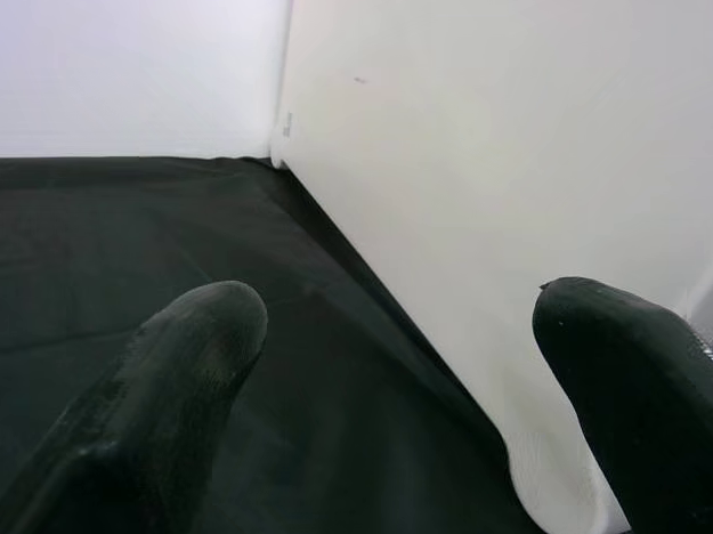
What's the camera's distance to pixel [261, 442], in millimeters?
about 225 mm
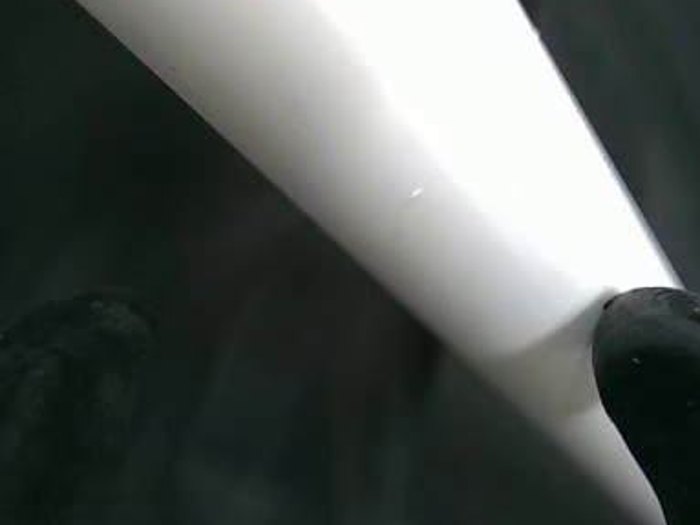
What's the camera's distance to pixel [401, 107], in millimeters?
about 78 mm
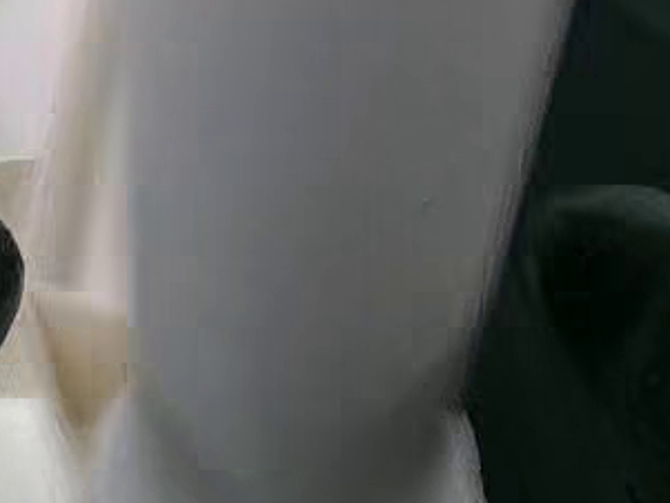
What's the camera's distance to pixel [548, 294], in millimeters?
about 98 mm
